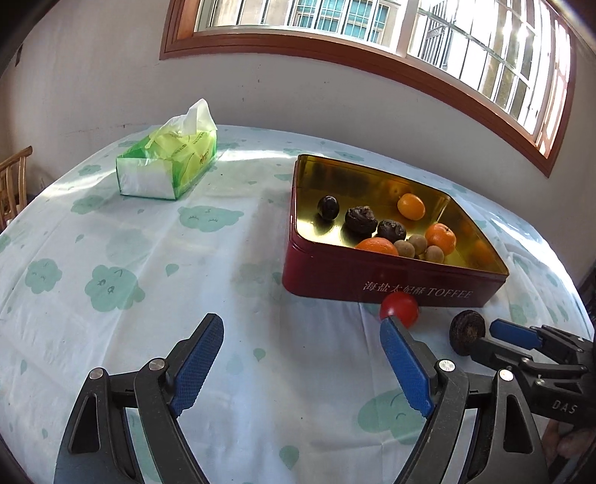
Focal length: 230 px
Input: Please tell me the depth of the surface at <177, 288> as seen from the camera.
Output: 15.6 cm
Input: how far away is the surface at <411, 231> from the surface at <179, 108>
Output: 77.3 cm
Input: Guess how far the surface at <179, 108> is from the lens.
Output: 61.4 cm
Input: I'd like the distance from the camera to the surface at <143, 120>.
Output: 63.7 cm
Input: How much distance lies between the surface at <177, 288> and the surface at <143, 120>, point to point?
Output: 84.0 cm
